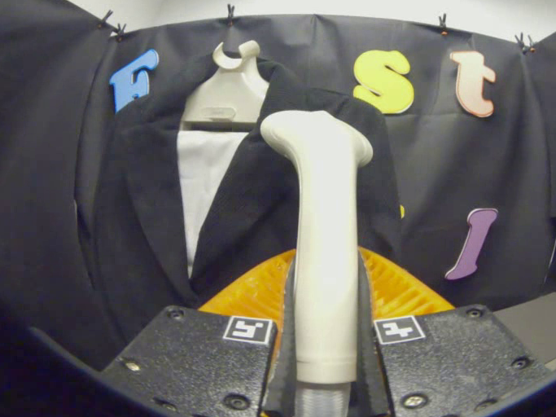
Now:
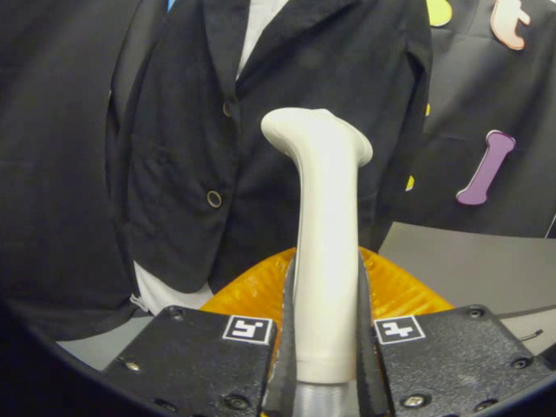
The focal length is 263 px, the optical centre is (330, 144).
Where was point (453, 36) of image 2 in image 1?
[418, 120]
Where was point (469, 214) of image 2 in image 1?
[462, 289]
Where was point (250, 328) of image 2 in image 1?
on the gripper
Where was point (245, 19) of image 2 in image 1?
[179, 201]
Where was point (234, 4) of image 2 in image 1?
[162, 180]
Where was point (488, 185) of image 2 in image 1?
[476, 257]
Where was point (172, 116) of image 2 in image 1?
[142, 301]
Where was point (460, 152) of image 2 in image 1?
[442, 241]
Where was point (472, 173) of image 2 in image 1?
[457, 254]
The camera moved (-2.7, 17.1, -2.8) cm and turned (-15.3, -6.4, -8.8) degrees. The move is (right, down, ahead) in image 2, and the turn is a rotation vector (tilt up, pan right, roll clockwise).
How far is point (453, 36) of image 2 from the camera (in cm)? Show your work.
Match in image 1: (418, 120)
Lens distortion: too large to triangulate
Depth ≈ 72.2 cm
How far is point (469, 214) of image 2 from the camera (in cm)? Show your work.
Match in image 1: (462, 289)
Lens distortion: too large to triangulate
Depth ≈ 80.7 cm
